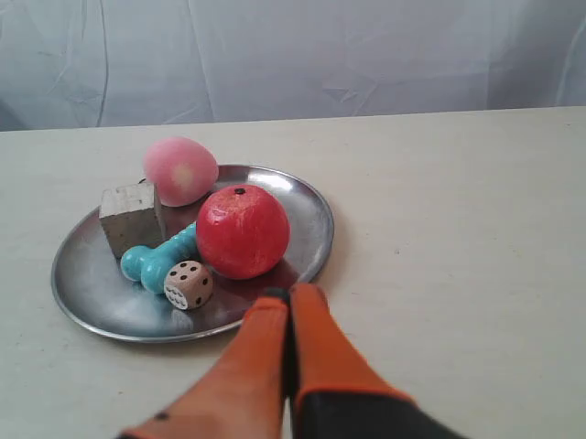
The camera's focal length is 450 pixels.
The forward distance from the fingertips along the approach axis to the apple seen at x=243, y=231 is 22.2 centimetres.
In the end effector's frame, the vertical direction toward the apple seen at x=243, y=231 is down.
